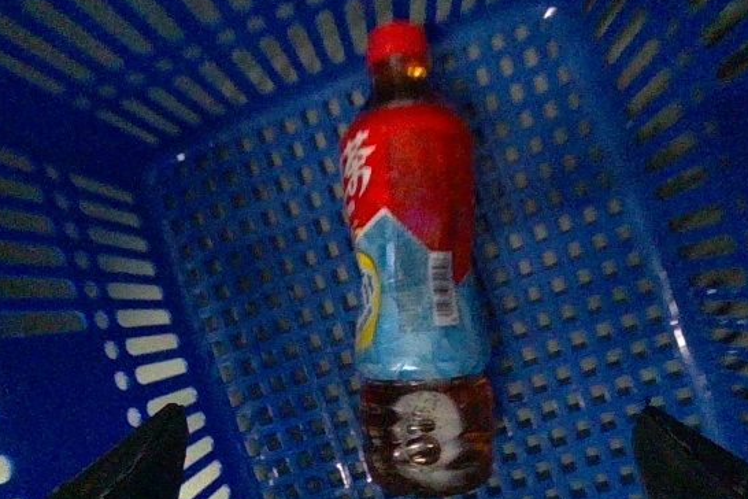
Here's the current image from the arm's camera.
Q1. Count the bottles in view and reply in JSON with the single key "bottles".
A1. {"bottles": 1}

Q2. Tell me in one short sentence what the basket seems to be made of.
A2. The basket seems to be made of plastic.

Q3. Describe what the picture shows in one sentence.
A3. A bottle of dark amber drink with a red cap and a red and light blue label lies in a blue basket with slotted sides, with two dark gripper tips at the lower edges of the view.

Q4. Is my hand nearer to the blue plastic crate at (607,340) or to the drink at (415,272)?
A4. drink

